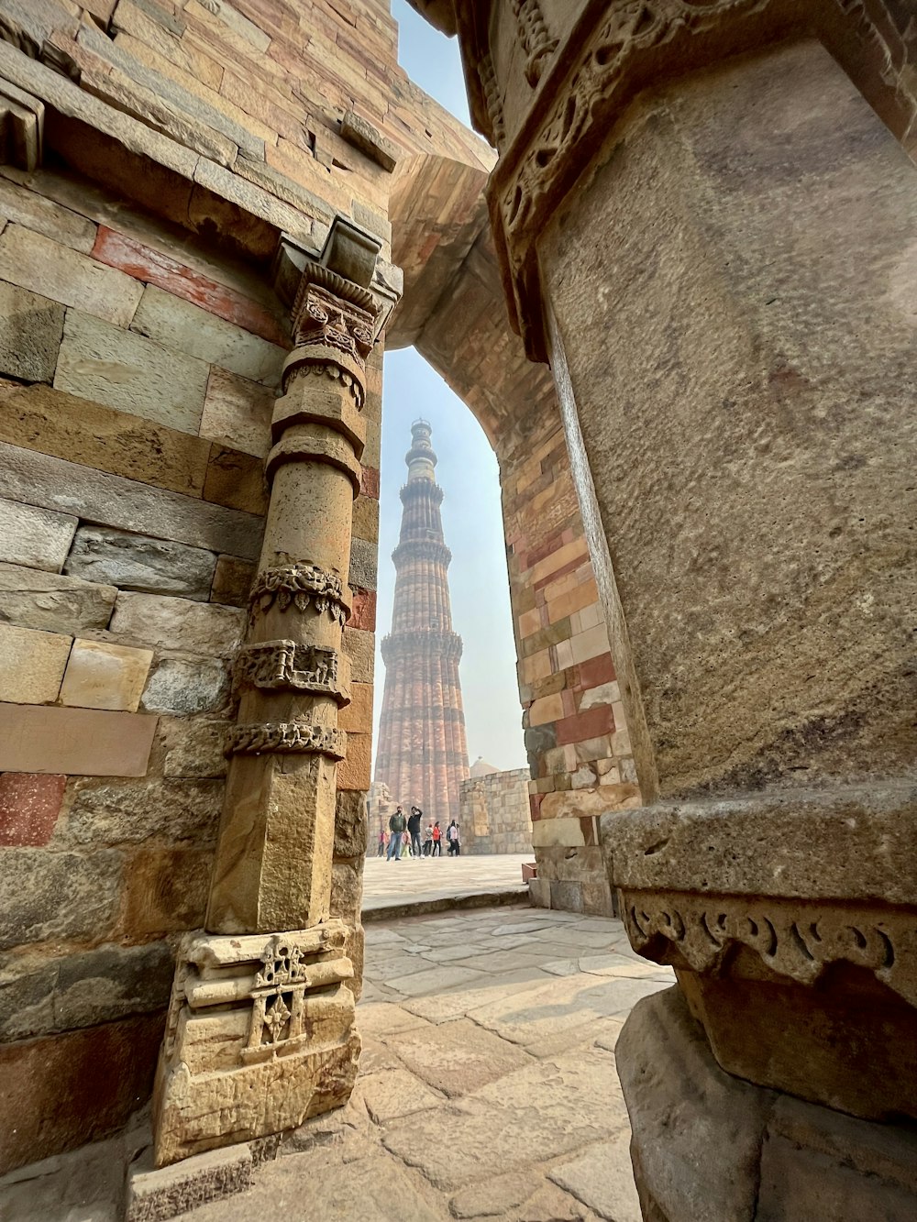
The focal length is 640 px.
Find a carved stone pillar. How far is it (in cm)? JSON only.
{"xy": [279, 777], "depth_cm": 215.8}
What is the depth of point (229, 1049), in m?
1.827
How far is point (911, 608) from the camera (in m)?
1.164
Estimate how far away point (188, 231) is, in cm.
313.1
